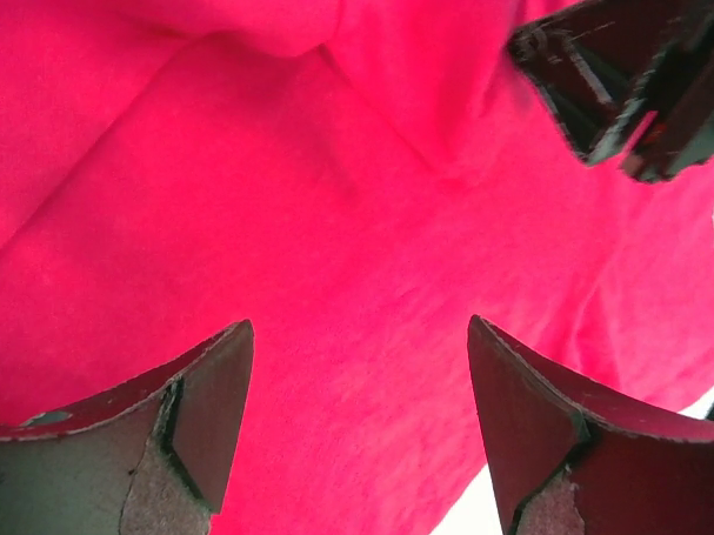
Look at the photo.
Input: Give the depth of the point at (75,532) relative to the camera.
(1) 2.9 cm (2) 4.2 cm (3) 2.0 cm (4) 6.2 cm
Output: 4
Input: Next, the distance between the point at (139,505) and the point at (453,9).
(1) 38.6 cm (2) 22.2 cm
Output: 2
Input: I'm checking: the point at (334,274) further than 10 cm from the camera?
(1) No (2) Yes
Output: 2
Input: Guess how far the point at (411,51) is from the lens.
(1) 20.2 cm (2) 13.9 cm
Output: 1
